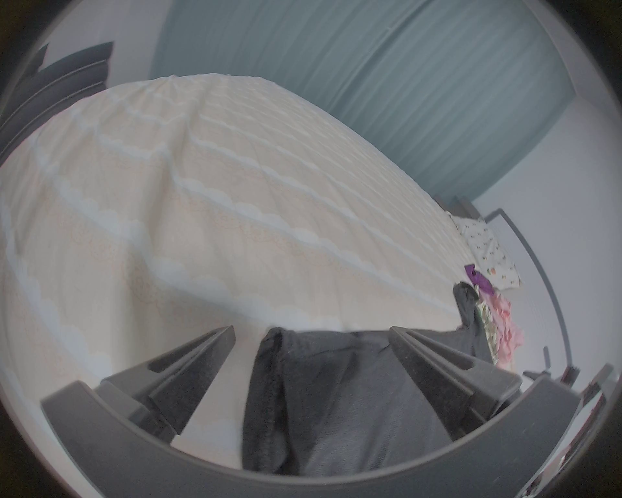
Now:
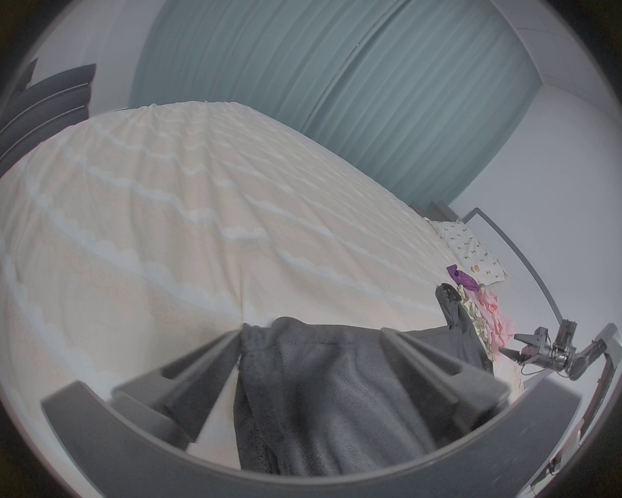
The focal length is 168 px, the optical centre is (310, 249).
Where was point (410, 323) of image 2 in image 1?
[427, 318]
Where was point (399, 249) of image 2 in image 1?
[421, 240]
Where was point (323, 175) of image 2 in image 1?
[348, 156]
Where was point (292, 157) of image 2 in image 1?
[317, 135]
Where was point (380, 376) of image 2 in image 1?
[396, 372]
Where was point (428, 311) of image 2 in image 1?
[444, 308]
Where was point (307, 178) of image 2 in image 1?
[332, 157]
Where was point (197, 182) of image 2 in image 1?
[217, 152]
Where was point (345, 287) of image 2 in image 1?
[368, 275]
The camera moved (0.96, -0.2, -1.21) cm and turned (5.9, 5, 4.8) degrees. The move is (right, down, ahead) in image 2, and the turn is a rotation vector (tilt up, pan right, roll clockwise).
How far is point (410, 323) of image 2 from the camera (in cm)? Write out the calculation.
In image 1: (427, 318)
Lens distortion: too large to triangulate
Estimated depth ~ 21.2 cm
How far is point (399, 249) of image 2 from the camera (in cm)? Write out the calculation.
In image 1: (421, 240)
Lens distortion: too large to triangulate
Estimated depth ~ 38.6 cm
